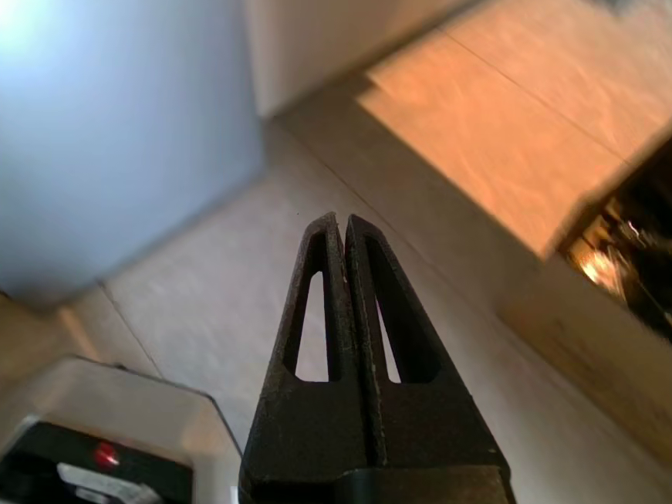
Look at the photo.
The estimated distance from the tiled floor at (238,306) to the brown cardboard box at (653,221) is 94.2 cm.
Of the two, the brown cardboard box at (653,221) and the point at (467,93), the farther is the point at (467,93).
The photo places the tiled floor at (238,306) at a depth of 107.5 cm.
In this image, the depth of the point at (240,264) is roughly 112.2 cm.
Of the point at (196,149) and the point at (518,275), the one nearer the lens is the point at (196,149).
